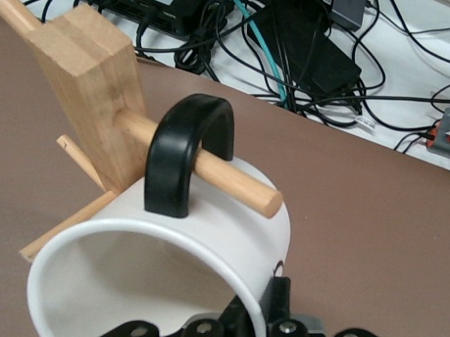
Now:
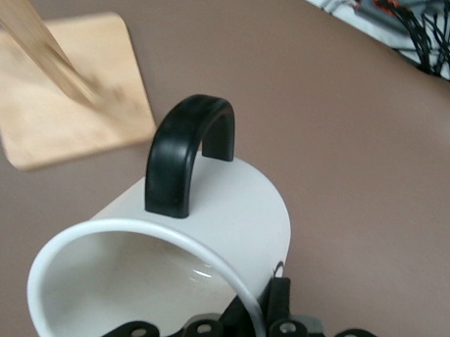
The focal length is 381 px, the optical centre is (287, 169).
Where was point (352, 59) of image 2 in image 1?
[438, 196]
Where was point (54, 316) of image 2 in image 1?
moved
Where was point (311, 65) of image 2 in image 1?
[398, 208]
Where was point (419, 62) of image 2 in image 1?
out of view
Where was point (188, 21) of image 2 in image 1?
[271, 180]
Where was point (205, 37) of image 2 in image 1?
[289, 194]
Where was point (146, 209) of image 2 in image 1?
moved
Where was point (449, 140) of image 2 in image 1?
out of view
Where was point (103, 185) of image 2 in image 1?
out of view
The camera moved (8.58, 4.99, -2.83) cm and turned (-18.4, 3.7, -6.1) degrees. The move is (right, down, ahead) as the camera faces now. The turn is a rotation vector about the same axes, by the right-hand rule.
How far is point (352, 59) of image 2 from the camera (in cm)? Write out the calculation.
In image 1: (438, 196)
Lens distortion: small
Without the rotation = (438, 196) rotated by (18.4, -3.7, 6.1) degrees = (416, 87)
Shift in x = 416 − 352 = 64 px
Pixels from centre = 416 − 287 = 129 px
Depth = (focal length × move right − pixels from centre × move ahead) ÷ shift = (381 × 8.58 − 129 × (-2.83)) ÷ 64 = (3268.98 − (-365.07)) ÷ 64 = 3634.05 ÷ 64 = 56.8 cm
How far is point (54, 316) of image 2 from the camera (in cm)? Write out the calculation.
In image 1: it moved, so can't triangulate
Depth ≈ 15.4 cm
